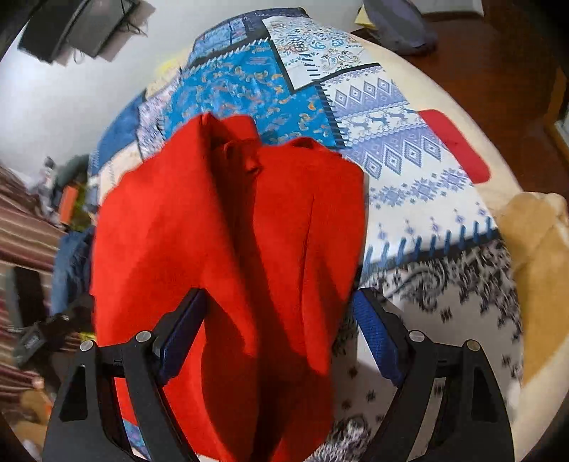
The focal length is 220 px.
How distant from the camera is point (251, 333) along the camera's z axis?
0.10m

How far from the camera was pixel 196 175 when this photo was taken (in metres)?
0.13

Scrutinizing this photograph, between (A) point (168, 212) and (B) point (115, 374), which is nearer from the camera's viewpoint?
(B) point (115, 374)

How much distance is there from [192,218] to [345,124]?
14.2 cm

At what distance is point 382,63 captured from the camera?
0.565 feet

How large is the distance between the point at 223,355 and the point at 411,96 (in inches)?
10.03

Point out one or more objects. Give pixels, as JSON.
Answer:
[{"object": "grey bag", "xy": [395, 21]}]

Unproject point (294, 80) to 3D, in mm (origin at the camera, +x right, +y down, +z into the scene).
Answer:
(19, -185, 213)

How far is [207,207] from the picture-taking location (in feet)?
0.40

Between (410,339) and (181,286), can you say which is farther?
(181,286)

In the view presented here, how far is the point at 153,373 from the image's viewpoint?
5.3 cm

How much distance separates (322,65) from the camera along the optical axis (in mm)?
199

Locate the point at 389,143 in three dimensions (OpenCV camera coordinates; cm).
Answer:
(8.0, -6.7, 13.4)

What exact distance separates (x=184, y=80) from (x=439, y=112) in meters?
0.36

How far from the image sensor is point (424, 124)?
0.13 metres

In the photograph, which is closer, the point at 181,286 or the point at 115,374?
the point at 115,374

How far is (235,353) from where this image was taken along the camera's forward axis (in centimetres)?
10.0

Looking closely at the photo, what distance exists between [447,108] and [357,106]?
103mm
